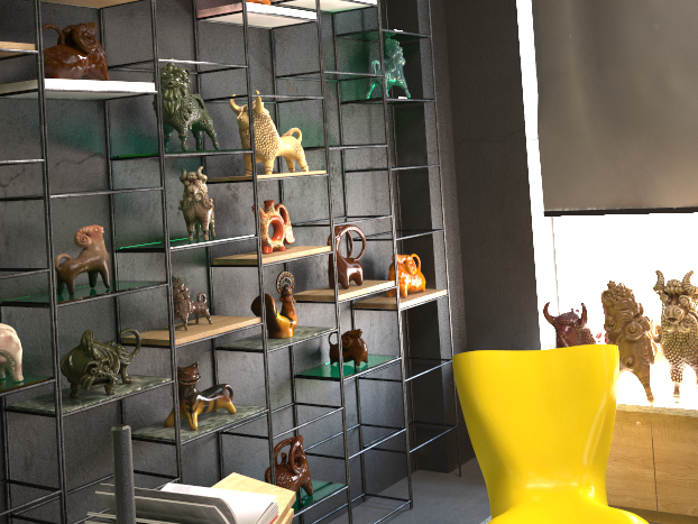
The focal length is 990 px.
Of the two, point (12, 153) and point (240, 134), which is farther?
point (240, 134)

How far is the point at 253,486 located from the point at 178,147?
1336 millimetres

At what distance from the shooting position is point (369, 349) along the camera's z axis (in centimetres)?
507

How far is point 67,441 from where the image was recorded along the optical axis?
139 inches

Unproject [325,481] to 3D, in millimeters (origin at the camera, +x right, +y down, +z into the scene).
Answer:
(-97, 945, 4499)

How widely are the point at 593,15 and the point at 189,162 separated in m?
2.25

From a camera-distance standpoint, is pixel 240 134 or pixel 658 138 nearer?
pixel 240 134

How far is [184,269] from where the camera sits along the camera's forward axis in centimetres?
398

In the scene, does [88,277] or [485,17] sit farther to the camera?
[485,17]

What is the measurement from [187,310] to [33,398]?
2.09ft

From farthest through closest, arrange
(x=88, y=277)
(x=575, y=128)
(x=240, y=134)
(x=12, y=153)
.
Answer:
(x=575, y=128) → (x=240, y=134) → (x=88, y=277) → (x=12, y=153)

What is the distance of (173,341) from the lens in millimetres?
3557

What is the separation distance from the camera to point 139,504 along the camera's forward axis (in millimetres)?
2986

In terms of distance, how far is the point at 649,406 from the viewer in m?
4.33

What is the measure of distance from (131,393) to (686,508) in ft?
7.94

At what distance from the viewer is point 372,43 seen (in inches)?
200

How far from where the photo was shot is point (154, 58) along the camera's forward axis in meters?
3.45

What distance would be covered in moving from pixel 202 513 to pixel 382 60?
2.47m

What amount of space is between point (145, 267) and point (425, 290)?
184 cm

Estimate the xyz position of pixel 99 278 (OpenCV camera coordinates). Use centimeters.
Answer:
(-89, 6, 362)

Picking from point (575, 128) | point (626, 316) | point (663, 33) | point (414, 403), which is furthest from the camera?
point (414, 403)

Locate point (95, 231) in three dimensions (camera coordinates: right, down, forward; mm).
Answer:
(-856, -105, 3404)

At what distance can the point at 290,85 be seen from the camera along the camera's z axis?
4518 millimetres
